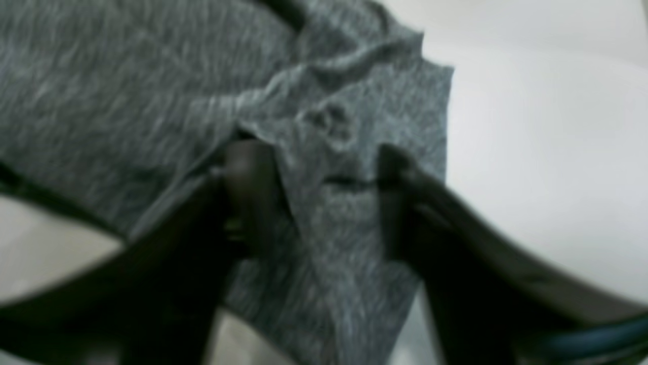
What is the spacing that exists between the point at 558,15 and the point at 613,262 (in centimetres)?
16.2

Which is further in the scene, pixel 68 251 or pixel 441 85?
pixel 441 85

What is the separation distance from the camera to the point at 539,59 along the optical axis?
175mm

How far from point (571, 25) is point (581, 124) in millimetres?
70

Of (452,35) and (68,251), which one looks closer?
(68,251)

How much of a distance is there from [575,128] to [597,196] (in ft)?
0.144

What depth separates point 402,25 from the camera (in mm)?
157

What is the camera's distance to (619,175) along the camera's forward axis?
17.3 centimetres

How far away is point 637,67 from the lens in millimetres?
188

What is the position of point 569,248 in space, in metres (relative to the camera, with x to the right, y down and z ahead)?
(0.142, 0.038, 0.160)

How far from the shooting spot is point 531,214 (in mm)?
159

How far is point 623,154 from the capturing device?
175 mm

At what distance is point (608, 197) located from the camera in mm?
169

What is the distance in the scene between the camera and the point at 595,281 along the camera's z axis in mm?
160

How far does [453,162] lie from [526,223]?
56mm

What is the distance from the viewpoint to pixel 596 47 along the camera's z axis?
184mm

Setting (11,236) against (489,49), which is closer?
(11,236)

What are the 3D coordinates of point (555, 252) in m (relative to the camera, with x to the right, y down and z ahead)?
(0.132, 0.040, 0.158)

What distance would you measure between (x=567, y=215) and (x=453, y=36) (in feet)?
0.414

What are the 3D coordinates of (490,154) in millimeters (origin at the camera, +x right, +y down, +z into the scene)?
(96, -16, 160)

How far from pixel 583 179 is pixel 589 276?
5.7 cm
